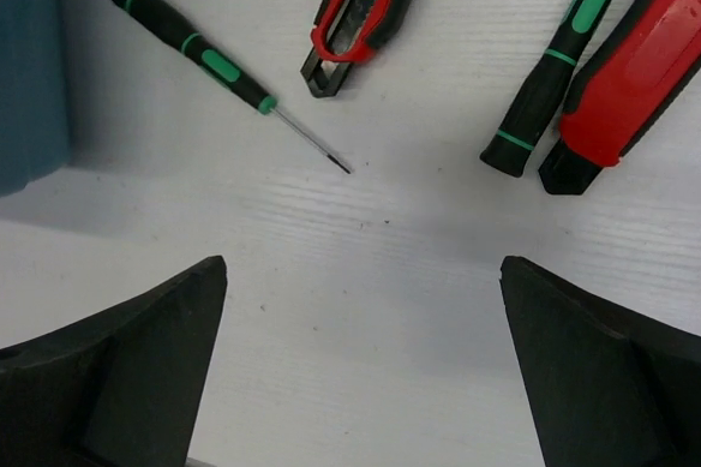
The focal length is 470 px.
> Measure the gap from the fingertips to the black-and-green screwdriver at (149, 10).
a: 12.5 in b: 6.7 in c: 23.4 in
b
> Operator question: is the handle at (690, 4) to the gripper's left in this view?
a: Yes b: No
b
> Give the along-axis distance from the fingertip plane to the handle at (690, 4).
a: 2.6 in b: 5.1 in
a
